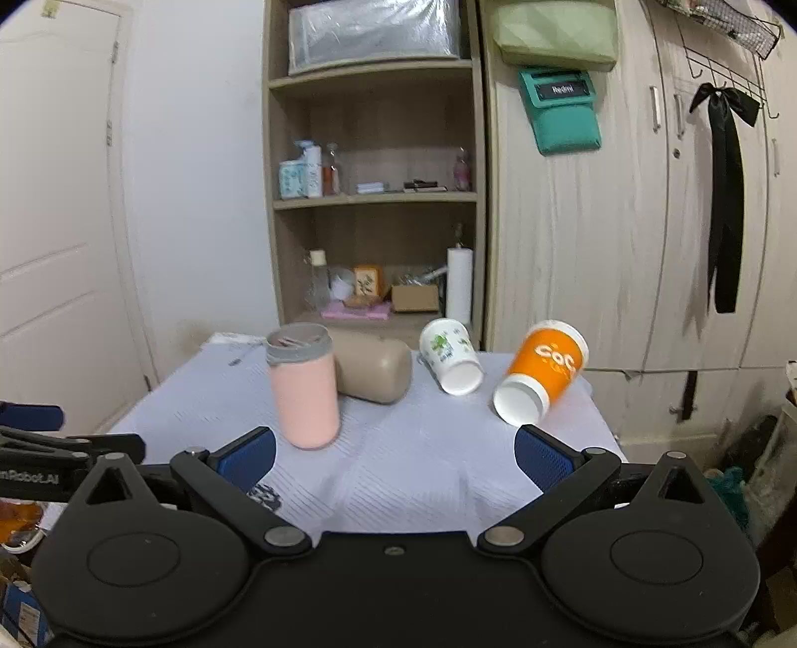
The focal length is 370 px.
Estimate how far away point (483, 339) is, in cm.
84.2
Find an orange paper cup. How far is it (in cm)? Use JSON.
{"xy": [552, 356], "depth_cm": 39.5}
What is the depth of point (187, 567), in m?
0.045
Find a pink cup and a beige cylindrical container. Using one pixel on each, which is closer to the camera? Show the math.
Pink cup: pixel (300, 356), depth ≈ 30.8 cm
Beige cylindrical container: pixel (372, 368), depth ≈ 41.1 cm
Compare the depths: 30.8 < 41.1
Answer: pink cup
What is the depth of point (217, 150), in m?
1.094
